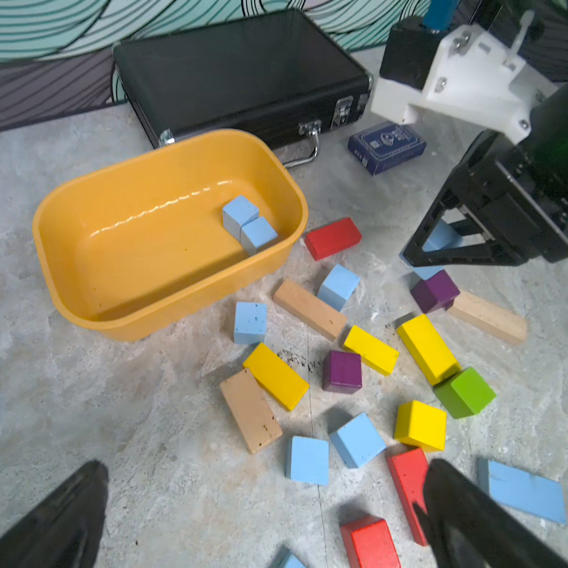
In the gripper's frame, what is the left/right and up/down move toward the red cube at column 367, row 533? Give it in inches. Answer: 2.9 to the right / 6.5 down
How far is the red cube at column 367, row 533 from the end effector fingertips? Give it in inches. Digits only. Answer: 7.6
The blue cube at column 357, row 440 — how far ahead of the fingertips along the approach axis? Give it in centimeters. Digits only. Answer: 11.7
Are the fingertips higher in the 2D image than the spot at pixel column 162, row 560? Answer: yes
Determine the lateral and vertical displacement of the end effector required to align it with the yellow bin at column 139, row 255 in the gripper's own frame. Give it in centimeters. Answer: 13.9 to the left / 4.1 down
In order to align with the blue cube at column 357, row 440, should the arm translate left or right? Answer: right
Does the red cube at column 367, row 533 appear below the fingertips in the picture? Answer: yes
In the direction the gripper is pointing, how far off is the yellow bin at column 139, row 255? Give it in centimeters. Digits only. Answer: 27.0
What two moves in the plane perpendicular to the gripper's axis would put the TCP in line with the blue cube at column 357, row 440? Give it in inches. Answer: 3.0 to the right / 5.2 down
